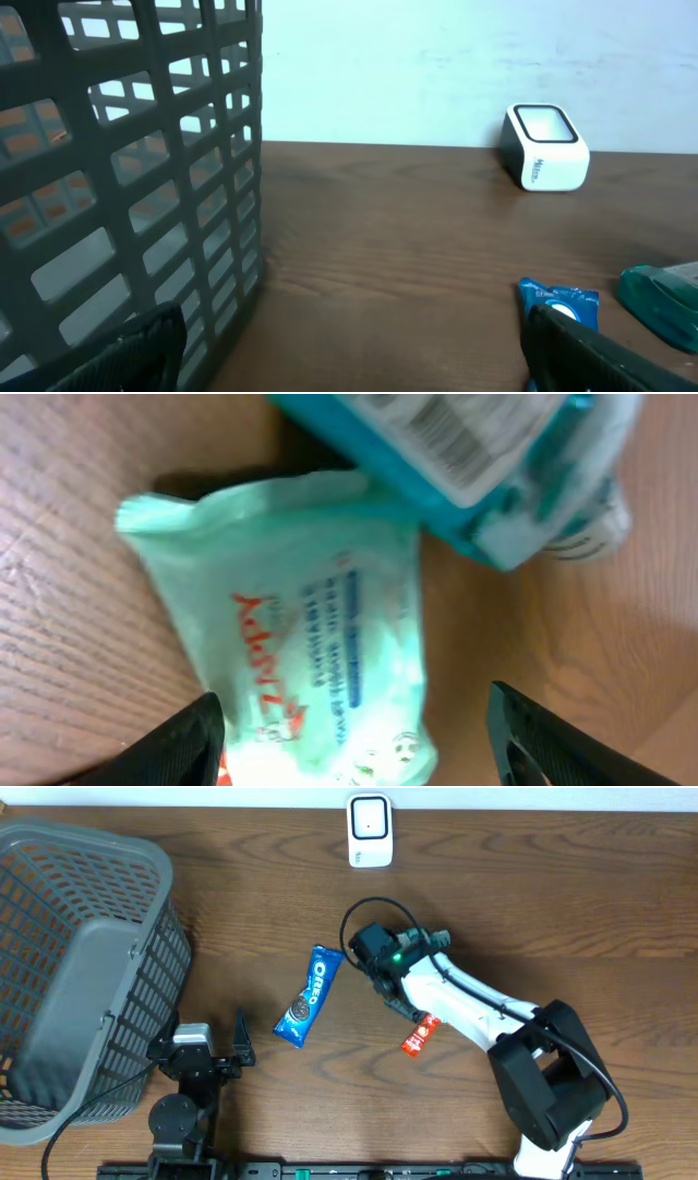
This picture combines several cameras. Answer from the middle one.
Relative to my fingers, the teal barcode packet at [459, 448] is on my right.
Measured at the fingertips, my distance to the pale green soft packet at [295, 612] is 3 cm.
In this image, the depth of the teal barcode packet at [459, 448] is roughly 8 cm.
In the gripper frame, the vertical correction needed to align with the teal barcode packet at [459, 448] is 7 cm up.
